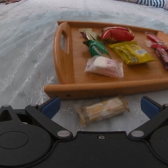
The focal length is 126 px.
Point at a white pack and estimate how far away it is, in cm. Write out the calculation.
Location: (103, 65)
Opposite edges: (87, 63), (123, 69)
Size in the image = √((123 - 87)² + (69 - 63)²) = 36 px
Real size ≈ 6.3 cm
Depth = focal length · real size / size in the image = 126 · 6.3 / 36 = 22.0 cm
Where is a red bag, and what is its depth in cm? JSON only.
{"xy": [117, 33], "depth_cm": 28.6}
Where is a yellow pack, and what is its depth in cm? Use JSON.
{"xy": [131, 52], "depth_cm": 25.5}
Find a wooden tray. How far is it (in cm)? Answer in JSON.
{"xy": [122, 85], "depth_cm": 17.7}
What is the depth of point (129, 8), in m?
0.81
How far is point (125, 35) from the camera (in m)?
0.29
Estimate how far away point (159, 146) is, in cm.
4.6
